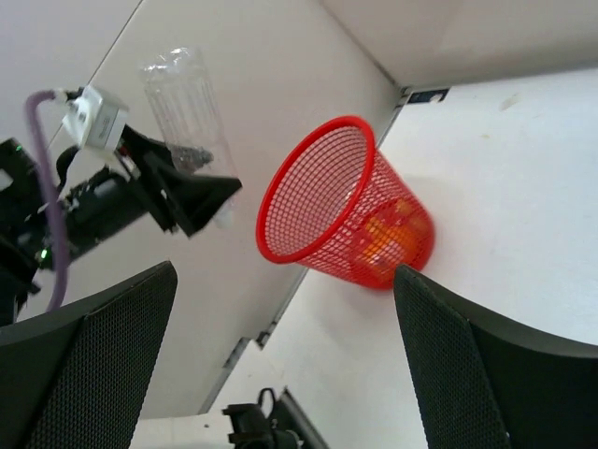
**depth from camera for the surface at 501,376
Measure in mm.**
69 millimeters

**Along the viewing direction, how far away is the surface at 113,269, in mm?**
723 millimeters

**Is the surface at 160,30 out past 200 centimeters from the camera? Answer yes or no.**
no

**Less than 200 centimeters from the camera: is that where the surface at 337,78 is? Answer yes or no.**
yes

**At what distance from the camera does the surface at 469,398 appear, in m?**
0.082 meters

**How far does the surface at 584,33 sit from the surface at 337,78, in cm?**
46.4 centimeters

